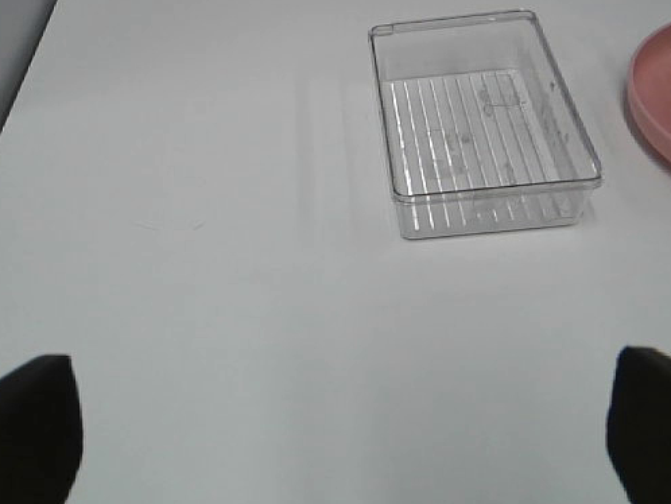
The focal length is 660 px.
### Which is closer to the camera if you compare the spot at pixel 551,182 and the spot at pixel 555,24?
spot at pixel 551,182

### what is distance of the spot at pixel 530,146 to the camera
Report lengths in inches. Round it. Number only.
20

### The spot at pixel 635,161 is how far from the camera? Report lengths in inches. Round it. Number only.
19

